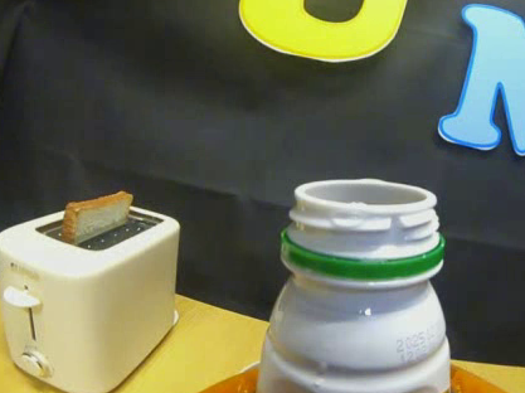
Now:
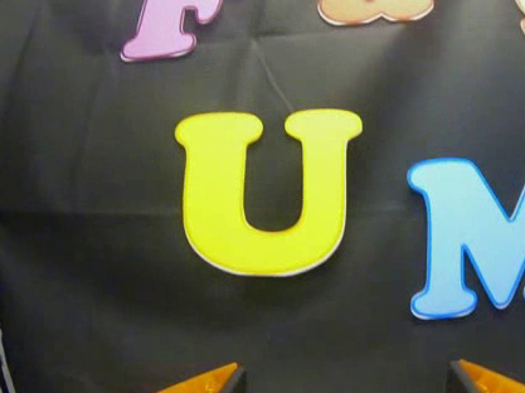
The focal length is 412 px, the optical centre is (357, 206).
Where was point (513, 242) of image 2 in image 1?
out of view
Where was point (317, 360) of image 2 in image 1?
[331, 159]
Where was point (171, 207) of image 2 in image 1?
out of view
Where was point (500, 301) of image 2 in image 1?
[520, 148]
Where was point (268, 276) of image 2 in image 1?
[310, 59]
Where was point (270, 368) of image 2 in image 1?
[281, 157]
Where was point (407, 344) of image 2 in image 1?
[425, 164]
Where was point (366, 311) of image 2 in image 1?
[394, 118]
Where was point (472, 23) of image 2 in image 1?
out of view
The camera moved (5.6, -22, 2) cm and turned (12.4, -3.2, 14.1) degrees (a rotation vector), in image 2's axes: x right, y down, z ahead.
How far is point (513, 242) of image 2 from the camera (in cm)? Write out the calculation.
In image 1: out of view, so can't triangulate
Depth: about 64.8 cm
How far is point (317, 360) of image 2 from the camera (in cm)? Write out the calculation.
In image 1: (331, 159)
Lens distortion: too large to triangulate
Depth: about 61.3 cm
